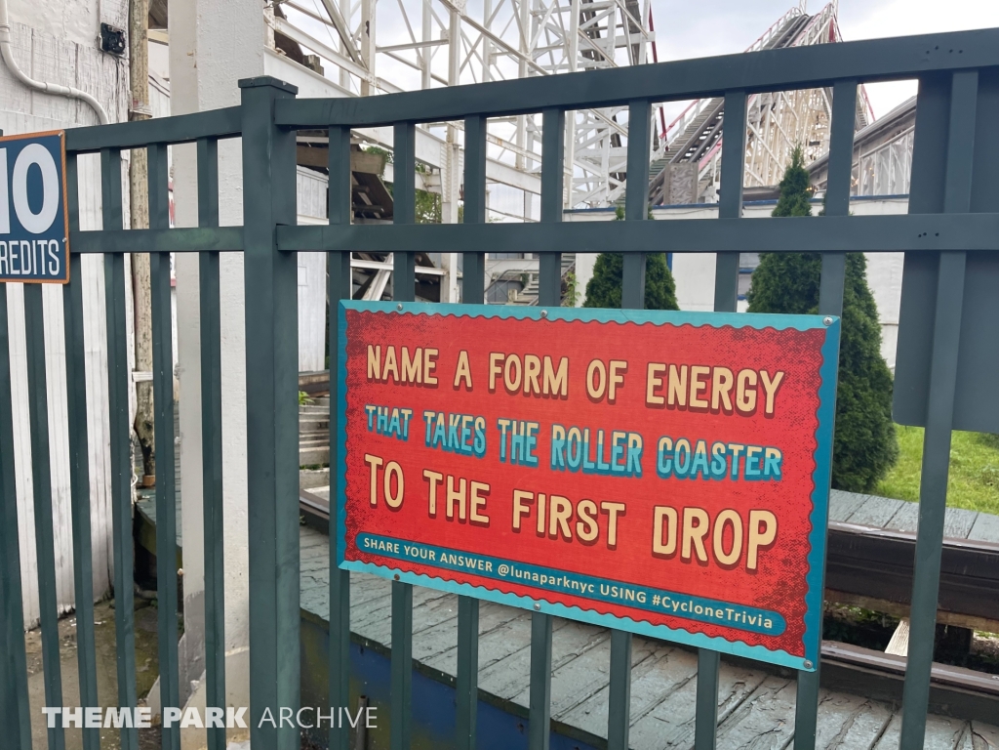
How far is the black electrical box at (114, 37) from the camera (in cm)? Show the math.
Edge pixels: (113, 25), (113, 55)
True span ≈ 15.1 cm
Apparent span = 55 - 25 = 30 px
Focal length ≈ 740 px
Depth = focal length * true span / apparent span = 740 * 15.1 / 30 = 372.5 cm
